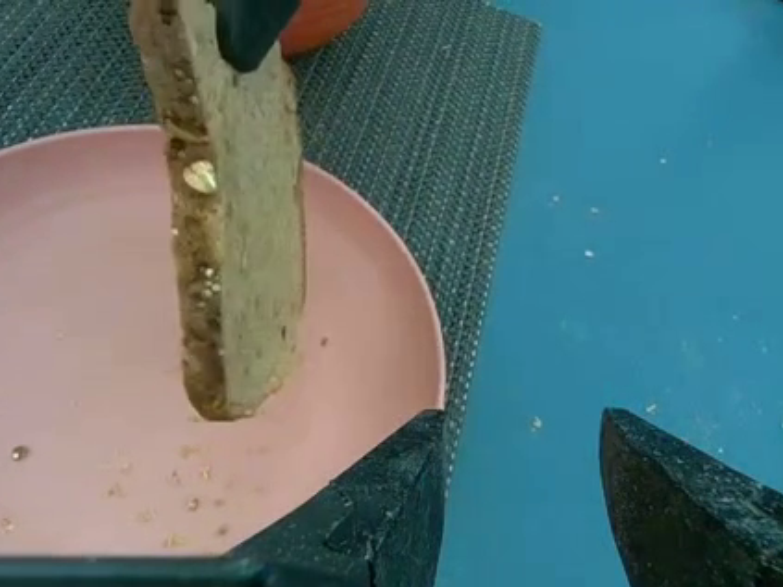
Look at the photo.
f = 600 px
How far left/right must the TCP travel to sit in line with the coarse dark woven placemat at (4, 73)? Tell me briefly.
22.0 centimeters to the left or so.
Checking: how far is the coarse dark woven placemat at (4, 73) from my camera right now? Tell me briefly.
26.5 centimeters, roughly.
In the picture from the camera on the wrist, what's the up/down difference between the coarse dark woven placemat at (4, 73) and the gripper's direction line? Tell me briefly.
About 7.7 centimeters up.
